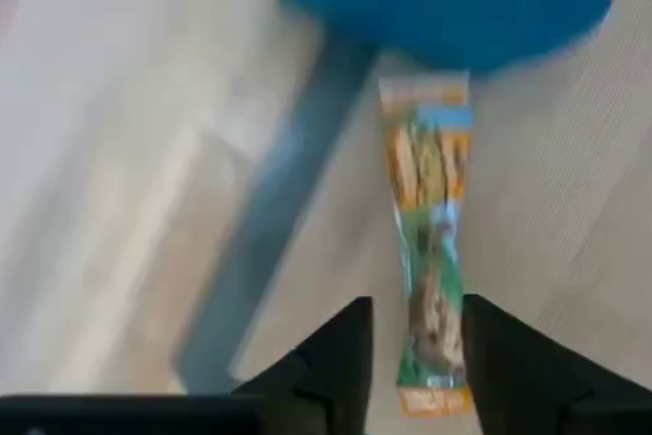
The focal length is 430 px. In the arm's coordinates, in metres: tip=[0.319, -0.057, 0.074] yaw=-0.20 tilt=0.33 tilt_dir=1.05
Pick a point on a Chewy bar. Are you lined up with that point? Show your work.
Chewy bar: pixel (426, 114)
Where the gripper would land: (386, 277)
Offset right in the picture ≈ 0.012 m
Offset up in the picture ≈ 0.065 m
Picture right, in the arm's axes = (cos(yaw), sin(yaw)) = (cos(-0.20), sin(-0.20)) = (0.980, -0.199)
Picture up, in the arm's axes = (-sin(yaw), cos(yaw)) = (0.199, 0.980)
Move = offset right × picture right + offset up × picture up = 0.012 × (0.980, -0.199) + 0.065 × (0.199, 0.980) = (0.025, 0.061) m
Target = tip + move = (0.319, -0.057) + (0.025, 0.061) = (0.344, 0.004) m
Length of the move = √(0.025² + 0.061²) = 0.066 m
Lined up (within 0.02 m)? 0.066 ≥ 0.02, so no
